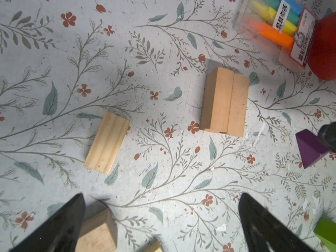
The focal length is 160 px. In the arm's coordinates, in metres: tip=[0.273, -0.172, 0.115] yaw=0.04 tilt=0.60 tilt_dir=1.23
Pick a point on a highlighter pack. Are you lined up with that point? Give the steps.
Highlighter pack: at (275, 21)
Going straight down, the gripper lands at: (139, 165)
Offset right in the picture ~ 0.203 m
Offset up in the picture ~ 0.194 m
Picture right, in the arm's axes = (cos(yaw), sin(yaw)) = (cos(0.04), sin(0.04)) = (0.999, 0.040)
Picture up, in the arm's axes = (-sin(yaw), cos(yaw)) = (-0.040, 0.999)
Move = offset right * picture right + offset up * picture up = 0.203 * (0.999, 0.040) + 0.194 * (-0.040, 0.999) = (0.195, 0.202) m
Goal = tip + move = (0.273, -0.172) + (0.195, 0.202) = (0.468, 0.030) m
Length of the move = sqrt(0.195**2 + 0.202**2) = 0.281 m
Lined up (within 0.02 m)? 0.281 >= 0.02, so no
